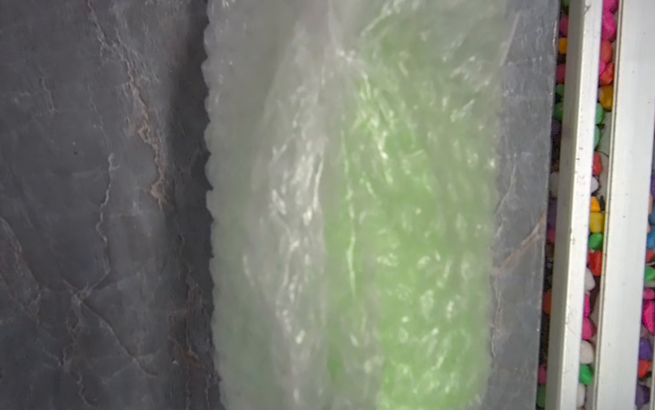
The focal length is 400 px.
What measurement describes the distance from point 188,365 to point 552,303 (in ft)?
0.556

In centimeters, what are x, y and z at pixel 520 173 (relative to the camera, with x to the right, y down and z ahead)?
(8.7, -1.4, 18.2)

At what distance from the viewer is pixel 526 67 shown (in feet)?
0.591

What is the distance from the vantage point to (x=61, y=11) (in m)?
0.163

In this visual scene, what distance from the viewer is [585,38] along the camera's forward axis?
0.614 ft

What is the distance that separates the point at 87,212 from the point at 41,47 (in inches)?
2.58

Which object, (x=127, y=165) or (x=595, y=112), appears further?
(x=595, y=112)

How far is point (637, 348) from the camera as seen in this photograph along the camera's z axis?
19.5 centimetres

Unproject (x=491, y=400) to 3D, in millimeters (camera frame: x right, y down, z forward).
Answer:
(76, 85, 187)

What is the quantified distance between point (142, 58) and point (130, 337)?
0.111 m

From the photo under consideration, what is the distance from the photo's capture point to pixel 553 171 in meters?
0.189

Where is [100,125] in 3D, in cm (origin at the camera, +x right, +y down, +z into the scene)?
(-9.5, -3.1, 16.7)

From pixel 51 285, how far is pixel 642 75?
280mm

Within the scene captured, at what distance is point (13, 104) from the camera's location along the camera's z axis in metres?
0.164

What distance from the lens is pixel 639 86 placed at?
0.621ft

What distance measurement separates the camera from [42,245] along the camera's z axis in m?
0.167

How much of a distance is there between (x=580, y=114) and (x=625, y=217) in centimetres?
5.1

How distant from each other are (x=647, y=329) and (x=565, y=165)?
0.087 metres

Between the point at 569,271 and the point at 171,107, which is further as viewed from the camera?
the point at 569,271

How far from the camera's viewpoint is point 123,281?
17.0 cm

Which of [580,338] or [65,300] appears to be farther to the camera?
[580,338]
